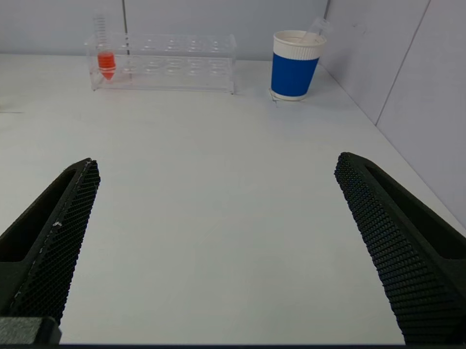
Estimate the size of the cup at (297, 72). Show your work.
True size ≈ 10.9 cm
Edges: (296, 100), (300, 30)
Size in the image = √((300 − 296)² + (100 − 30)²) = 70 px
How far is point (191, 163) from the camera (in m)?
0.368
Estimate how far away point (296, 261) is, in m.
0.262
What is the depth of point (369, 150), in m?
0.399
